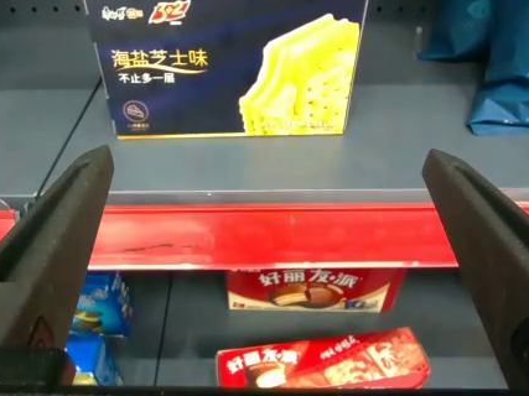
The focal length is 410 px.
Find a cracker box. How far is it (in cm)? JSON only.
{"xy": [316, 288], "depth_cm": 60.5}
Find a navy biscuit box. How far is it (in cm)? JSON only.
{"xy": [226, 41], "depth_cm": 25.9}
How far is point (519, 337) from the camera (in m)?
0.080
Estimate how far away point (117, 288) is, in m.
0.575
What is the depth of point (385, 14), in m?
0.499
